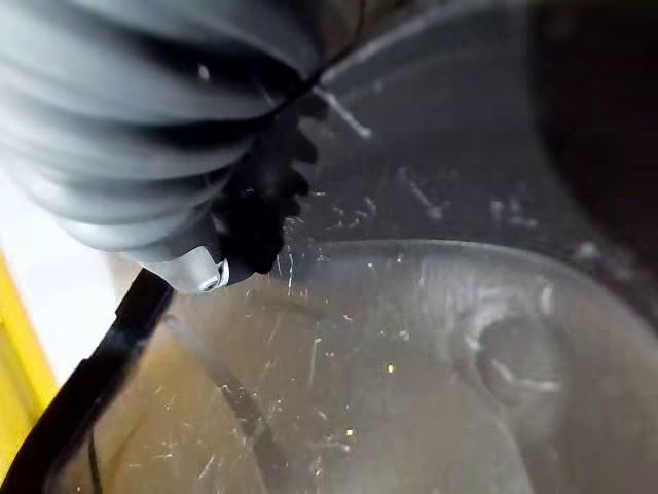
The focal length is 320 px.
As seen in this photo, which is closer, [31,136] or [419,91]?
[31,136]

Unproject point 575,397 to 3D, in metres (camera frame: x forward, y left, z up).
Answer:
(0.067, -0.054, -0.028)

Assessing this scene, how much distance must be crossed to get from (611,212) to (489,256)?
25 mm

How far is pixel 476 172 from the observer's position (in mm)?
79

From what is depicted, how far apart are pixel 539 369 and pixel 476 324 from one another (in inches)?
0.60

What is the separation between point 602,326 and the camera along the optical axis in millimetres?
70

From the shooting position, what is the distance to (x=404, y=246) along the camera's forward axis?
0.09 m

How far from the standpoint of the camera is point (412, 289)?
0.09m

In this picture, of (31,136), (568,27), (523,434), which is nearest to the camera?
(31,136)

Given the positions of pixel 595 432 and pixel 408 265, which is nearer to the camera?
pixel 595 432

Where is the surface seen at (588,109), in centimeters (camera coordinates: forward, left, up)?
(6.7, -5.7, 3.2)

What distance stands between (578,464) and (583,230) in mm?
49

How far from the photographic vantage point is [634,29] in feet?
0.21

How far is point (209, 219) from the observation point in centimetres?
7.7

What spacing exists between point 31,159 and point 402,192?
0.249 ft

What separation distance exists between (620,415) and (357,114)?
8.3 cm

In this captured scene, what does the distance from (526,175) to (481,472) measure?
0.07 metres

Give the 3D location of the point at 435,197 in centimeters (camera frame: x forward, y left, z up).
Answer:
(8.4, -3.2, 1.7)

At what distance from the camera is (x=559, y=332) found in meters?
0.07

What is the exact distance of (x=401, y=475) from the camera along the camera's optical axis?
0.07m

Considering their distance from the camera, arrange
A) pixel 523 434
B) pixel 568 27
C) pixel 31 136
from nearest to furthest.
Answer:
pixel 31 136 < pixel 523 434 < pixel 568 27

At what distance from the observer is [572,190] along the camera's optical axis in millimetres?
73
